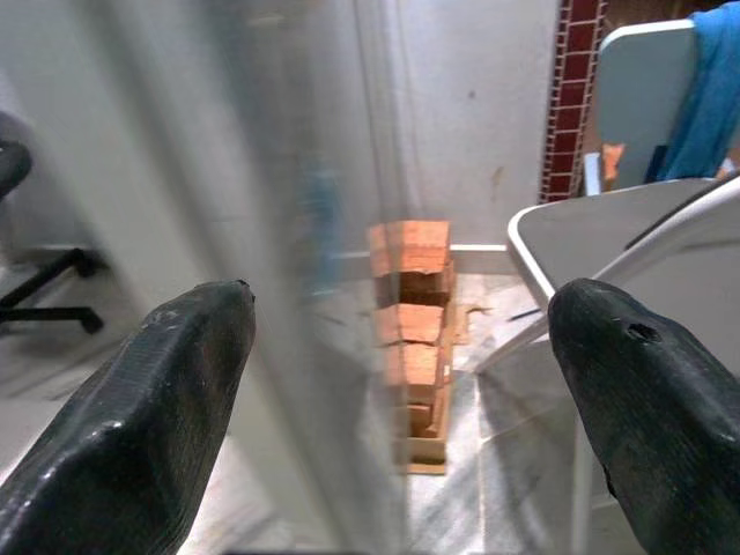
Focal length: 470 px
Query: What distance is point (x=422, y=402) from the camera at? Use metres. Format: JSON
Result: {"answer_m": 0.805}
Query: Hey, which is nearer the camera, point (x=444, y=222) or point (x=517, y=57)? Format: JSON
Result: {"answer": "point (x=517, y=57)"}
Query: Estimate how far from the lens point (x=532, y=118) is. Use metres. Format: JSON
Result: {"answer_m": 0.941}
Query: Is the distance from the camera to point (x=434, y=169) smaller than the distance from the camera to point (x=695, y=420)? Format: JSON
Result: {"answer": false}
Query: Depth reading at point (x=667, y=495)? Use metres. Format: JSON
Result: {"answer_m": 0.065}
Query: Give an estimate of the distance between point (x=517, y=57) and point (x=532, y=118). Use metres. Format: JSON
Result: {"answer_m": 0.124}
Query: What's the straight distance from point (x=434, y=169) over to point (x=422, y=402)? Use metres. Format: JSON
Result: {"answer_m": 0.514}
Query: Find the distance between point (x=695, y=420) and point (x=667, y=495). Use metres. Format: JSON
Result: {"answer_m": 0.013}
